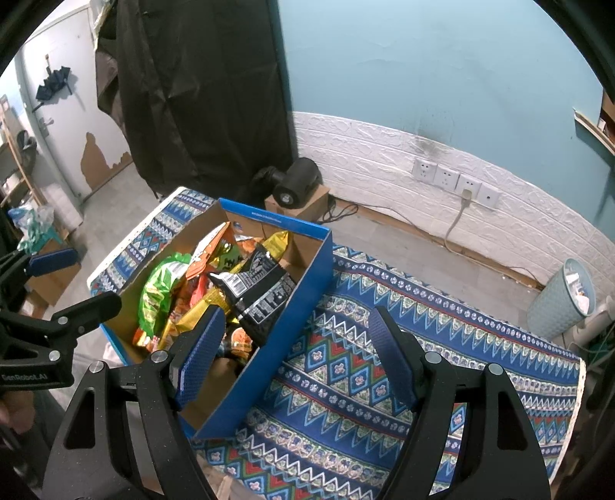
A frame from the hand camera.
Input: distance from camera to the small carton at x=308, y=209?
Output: 927 millimeters
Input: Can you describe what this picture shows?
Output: A two-jawed gripper is held over a table with a blue patterned cloth, where an open cardboard box holds colourful packets, with a pale blue and white brick-textured wall behind.
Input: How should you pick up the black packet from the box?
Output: Grip it gently by an edge and lift it slowly so the packaging doesn't tear or get crushed.
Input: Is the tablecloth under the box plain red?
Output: No, it's mostly blue and patterned.
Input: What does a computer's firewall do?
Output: It filters network traffic.
